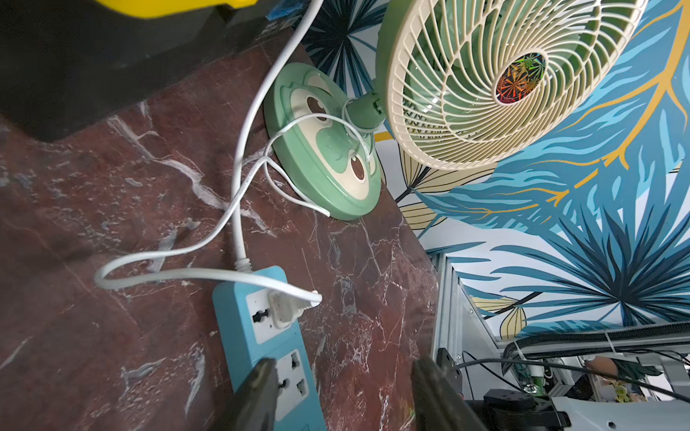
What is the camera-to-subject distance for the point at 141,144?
210 mm

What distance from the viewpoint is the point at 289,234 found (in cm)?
29.9

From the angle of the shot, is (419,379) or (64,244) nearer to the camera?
(419,379)

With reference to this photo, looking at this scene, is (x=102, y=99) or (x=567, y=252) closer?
(x=102, y=99)

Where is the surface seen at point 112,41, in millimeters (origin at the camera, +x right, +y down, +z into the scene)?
(-84, -59, 99)

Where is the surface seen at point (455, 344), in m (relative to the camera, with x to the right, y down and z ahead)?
(0.202, 0.221, 0.521)

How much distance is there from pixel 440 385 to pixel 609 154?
533 mm

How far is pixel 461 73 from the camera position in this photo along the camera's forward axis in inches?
9.53

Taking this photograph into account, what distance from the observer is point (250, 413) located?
70 mm

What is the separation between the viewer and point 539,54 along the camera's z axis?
0.24 m

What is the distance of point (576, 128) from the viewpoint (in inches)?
16.90

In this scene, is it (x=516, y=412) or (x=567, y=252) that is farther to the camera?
(x=567, y=252)

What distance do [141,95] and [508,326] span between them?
80.4 cm

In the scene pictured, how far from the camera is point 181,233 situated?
0.21 meters

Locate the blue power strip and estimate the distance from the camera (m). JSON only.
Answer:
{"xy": [235, 350], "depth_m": 0.203}

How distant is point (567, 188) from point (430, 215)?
236 mm

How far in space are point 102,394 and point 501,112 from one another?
0.36 meters

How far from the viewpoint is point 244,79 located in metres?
0.32
